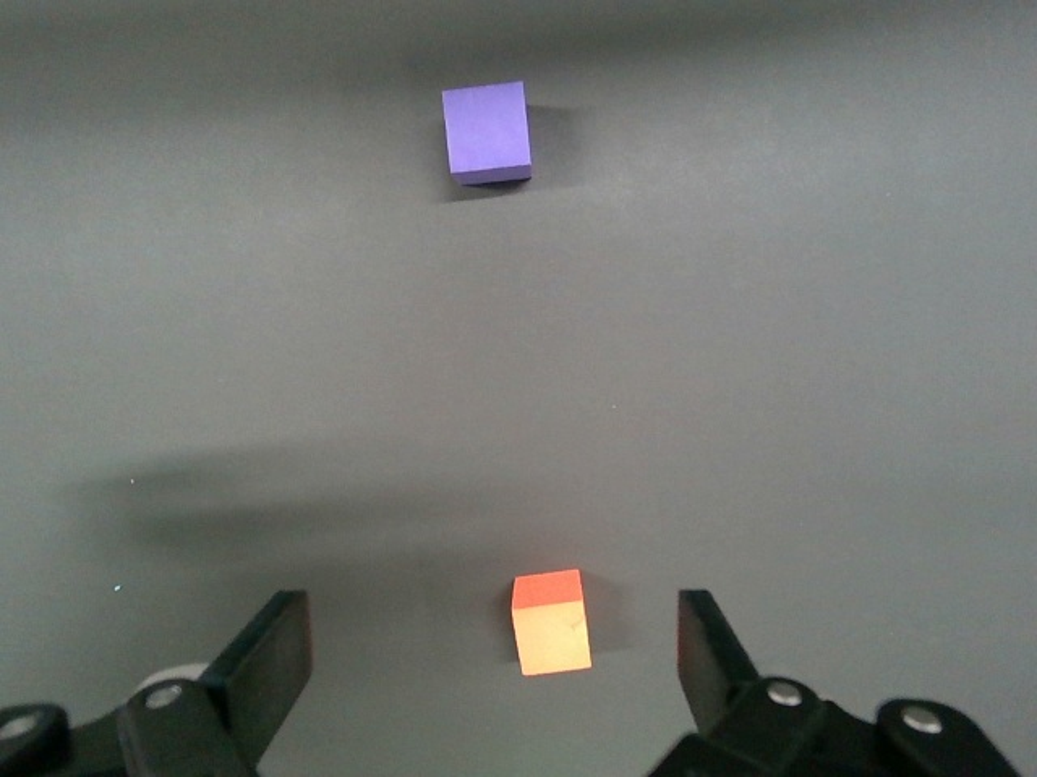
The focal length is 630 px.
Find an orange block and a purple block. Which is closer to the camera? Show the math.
Orange block: pixel (550, 622), depth ≈ 53.5 cm
Purple block: pixel (486, 130), depth ≈ 47.6 cm
Comparison: 47.6 < 53.5
Closer to the camera: purple block
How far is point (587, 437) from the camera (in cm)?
56.2
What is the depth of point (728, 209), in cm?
52.6
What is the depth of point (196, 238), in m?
0.546
